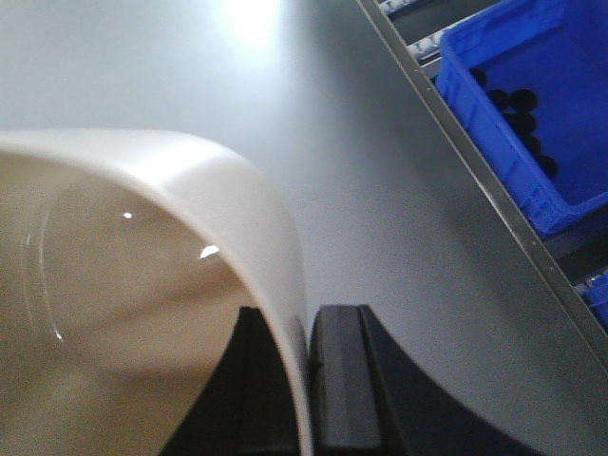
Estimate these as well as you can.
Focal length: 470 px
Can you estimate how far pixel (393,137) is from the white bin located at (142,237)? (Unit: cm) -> 112.8 cm
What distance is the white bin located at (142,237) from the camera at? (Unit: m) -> 0.173 m
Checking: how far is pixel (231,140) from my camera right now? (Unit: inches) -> 50.0 in
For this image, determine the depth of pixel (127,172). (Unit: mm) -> 82 mm
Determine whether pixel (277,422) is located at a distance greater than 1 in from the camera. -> yes
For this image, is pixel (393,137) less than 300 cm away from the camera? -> yes
